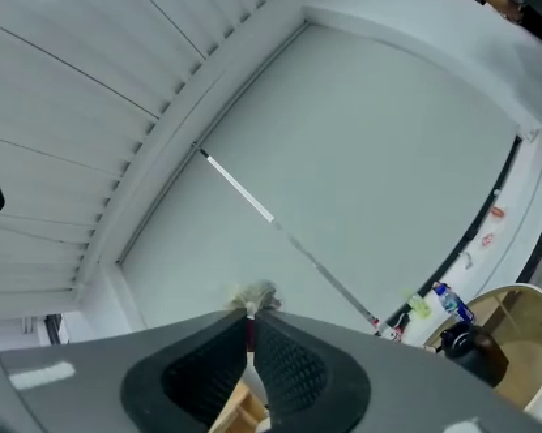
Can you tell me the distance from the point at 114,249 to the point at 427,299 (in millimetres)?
2967

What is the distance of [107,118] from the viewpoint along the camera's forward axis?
1.253 m

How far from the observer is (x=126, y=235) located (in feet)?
6.289

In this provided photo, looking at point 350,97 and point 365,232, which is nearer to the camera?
point 365,232

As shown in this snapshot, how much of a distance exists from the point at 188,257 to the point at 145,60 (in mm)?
1730

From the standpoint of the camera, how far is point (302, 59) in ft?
4.985

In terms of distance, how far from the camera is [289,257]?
1.332 meters

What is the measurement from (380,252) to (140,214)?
2.234m

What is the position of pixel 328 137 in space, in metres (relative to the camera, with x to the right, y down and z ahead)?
(0.417, -0.563, 1.348)

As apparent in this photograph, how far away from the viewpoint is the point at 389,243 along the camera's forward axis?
1.123 meters

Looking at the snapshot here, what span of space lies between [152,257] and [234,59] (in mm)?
2096

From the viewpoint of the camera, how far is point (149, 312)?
1.762 metres

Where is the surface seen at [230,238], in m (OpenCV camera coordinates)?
(-0.315, 0.169, 1.515)

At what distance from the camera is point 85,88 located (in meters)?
0.957

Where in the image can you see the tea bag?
(252,301)

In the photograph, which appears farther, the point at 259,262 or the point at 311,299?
the point at 259,262

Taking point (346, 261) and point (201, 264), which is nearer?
point (346, 261)

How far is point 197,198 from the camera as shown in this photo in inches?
66.33
